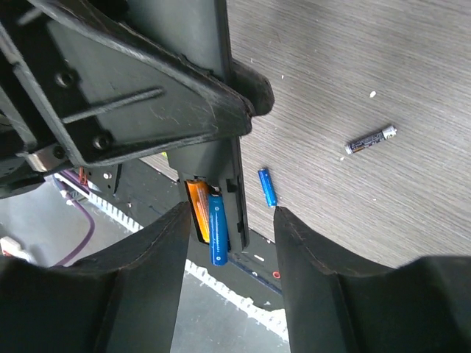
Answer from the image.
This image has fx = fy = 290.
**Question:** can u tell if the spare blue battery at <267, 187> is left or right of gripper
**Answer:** Right.

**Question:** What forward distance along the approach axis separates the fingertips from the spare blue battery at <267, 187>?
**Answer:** Around 10.5 cm.

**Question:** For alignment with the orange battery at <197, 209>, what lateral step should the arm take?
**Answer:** 1.8 cm to the left.

